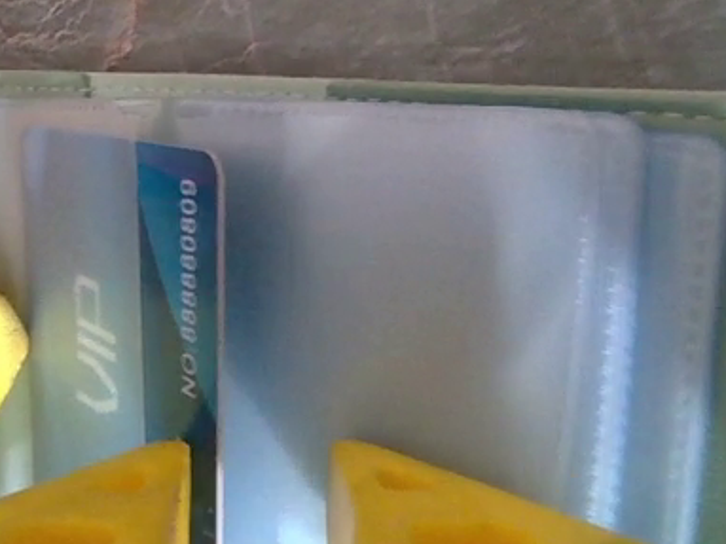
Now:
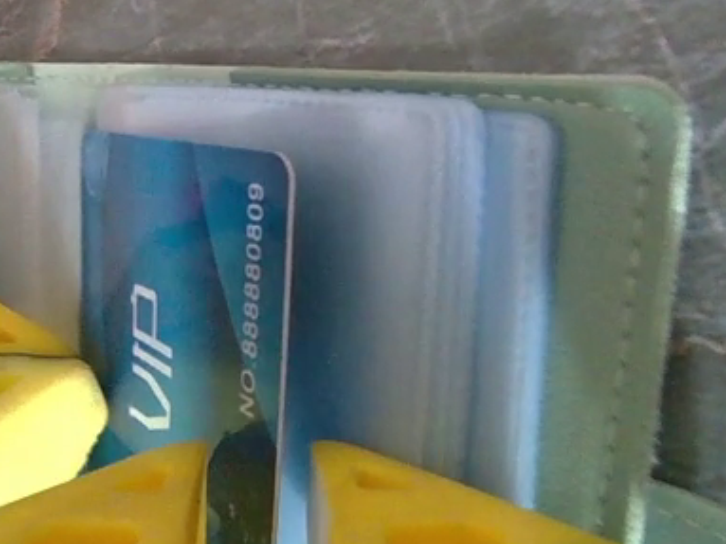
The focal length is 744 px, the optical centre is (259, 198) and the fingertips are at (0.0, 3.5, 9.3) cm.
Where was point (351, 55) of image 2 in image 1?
[495, 66]
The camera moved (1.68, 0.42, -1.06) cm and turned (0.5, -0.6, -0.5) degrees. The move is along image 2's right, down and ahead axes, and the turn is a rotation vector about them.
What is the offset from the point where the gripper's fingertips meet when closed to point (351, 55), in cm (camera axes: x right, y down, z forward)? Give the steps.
Same point in image 1: (495, 66)
Lens distortion: small
Corrected for the turn = (495, 66) rotated by (-0.5, 0.6, 0.5) degrees = (504, 74)
Disparity in x = 504 - 351 = 153 px
Pixels from centre = 504 - 259 = 245 px
Depth = (focal length * move right - pixels from centre * move ahead) / disparity = (744 * 1.68 - 245 * (-1.06)) / 153 = (1249.92 - (-259.7)) / 153 = 1509.62 / 153 = 9.9 cm
Right of the camera = (x - centre x) * depth / focal length = (351 - 259) * 9.9 / 744 = 1.2 cm
Down from the camera = (y - centre y) * depth / focal length = (55 - 198) * 9.9 / 744 = -1.9 cm
Offset = (right, down, depth) - fingertips = (1.2, -1.9, 9.9) - (0.0, 3.5, 9.3) = (1.2, -5.4, 0.6) cm
Is that point where the fingertips would close? no
